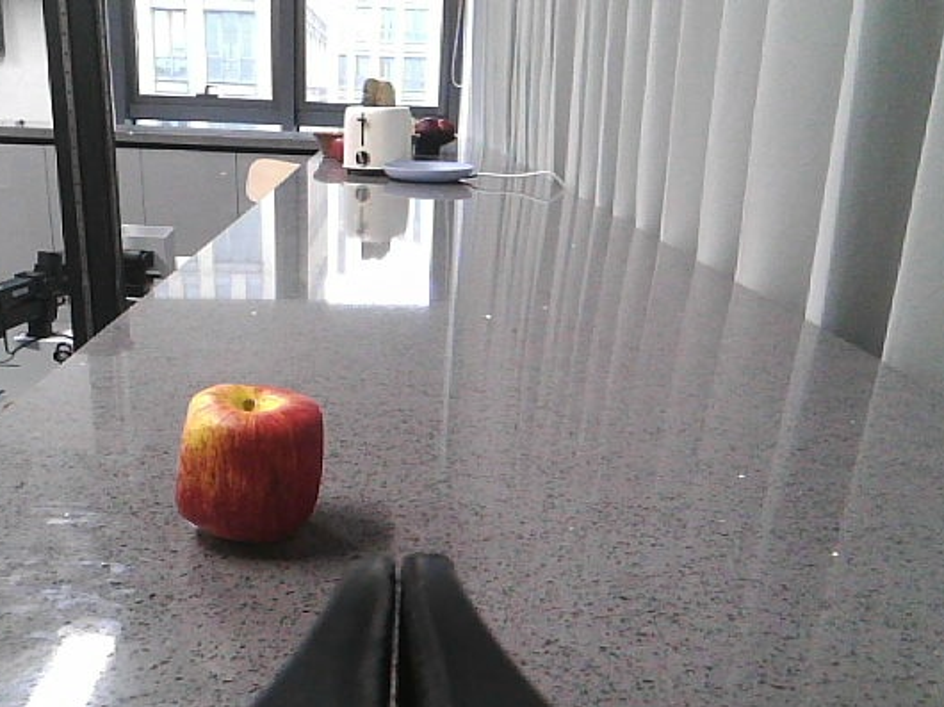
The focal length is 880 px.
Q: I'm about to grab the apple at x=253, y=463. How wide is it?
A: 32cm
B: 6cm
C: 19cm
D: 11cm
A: B
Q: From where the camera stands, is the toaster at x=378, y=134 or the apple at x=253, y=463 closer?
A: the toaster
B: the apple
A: B
